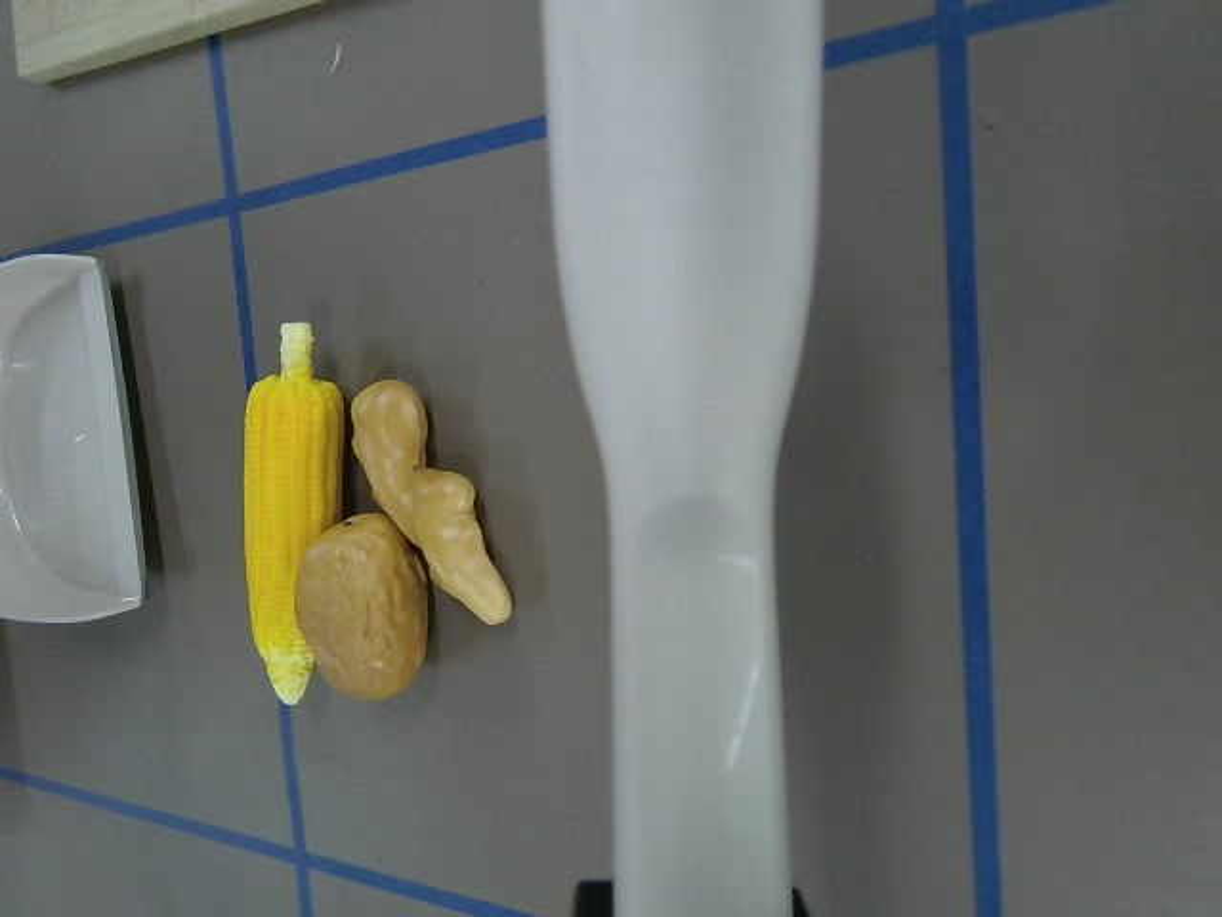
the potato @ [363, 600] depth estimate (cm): 42.8
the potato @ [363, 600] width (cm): 6.3
